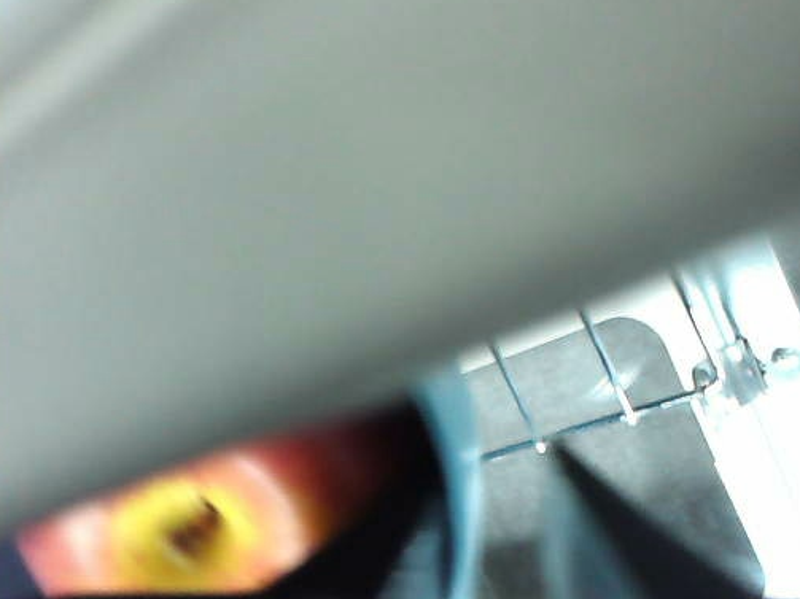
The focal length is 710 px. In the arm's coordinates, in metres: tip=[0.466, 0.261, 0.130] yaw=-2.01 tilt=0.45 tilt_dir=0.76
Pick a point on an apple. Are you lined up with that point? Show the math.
Apple: at (174, 525)
Spot straight below the gripper: (639, 336)
Offset right in the picture: about -0.025 m
Offset up in the picture: about 0.006 m (as if seen from straight overhead; perspective puts the point's pixel below the landing spot)
Picture right, in the arm's axes = (cos(yaw), sin(yaw)) = (cos(-2.01), sin(-2.01)) = (-0.425, -0.905)
Picture up, in the arm's axes = (-sin(yaw), cos(yaw)) = (0.905, -0.425)
Move = offset right * picture right + offset up * picture up = -0.025 * (-0.425, -0.905) + 0.006 * (0.905, -0.425) = (0.016, 0.020) m
New position = tip + move = (0.466, 0.261) + (0.016, 0.020) = (0.482, 0.281) m
Length of the move = sqrt(0.016^2 + 0.020^2) = 0.026 m
Lined up (within 0.02 m)? 0.026 >= 0.02, so no
